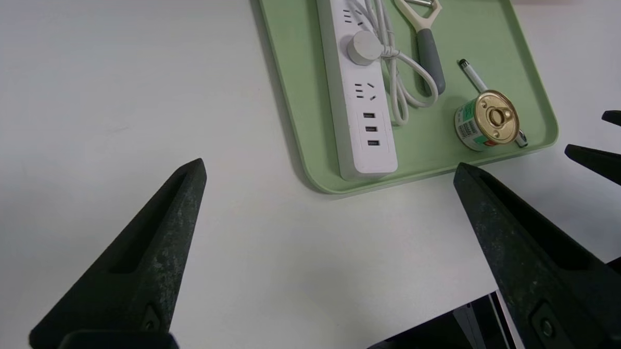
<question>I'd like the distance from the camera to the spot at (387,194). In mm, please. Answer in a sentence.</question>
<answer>Along the camera's viewing axis, the spot at (387,194) is 351 millimeters out.</answer>
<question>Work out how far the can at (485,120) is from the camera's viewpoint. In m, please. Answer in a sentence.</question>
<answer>The can at (485,120) is at a depth of 0.376 meters.</answer>
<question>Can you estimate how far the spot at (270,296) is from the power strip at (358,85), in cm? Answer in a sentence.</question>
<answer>The power strip at (358,85) and the spot at (270,296) are 21.2 centimeters apart.</answer>
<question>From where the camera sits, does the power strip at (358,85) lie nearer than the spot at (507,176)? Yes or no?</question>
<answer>Yes</answer>
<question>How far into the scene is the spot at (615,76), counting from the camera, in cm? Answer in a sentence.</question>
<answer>The estimated depth of the spot at (615,76) from the camera is 56.9 centimeters.</answer>
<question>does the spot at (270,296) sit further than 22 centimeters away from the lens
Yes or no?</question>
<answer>Yes</answer>
